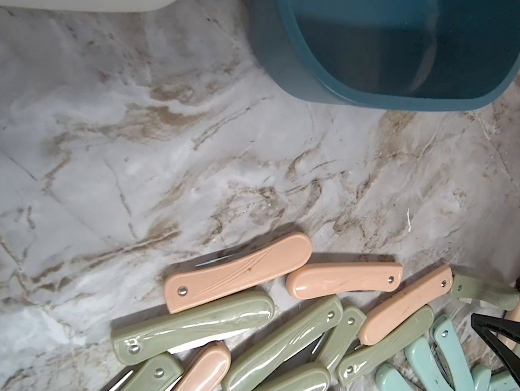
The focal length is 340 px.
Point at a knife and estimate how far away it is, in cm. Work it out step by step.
Location: (191, 288)
Edges: (164, 297), (312, 246)
Size in pixels = √((312 − 164)² + (297 − 246)²) = 157 px
Actual size ≈ 9.7 cm
Distance from the camera = focal length × actual size ÷ size in pixels = 340 × 9.7 ÷ 157 = 21.0 cm
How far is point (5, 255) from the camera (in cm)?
16.9
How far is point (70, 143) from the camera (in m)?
0.17
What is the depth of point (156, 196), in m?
0.19
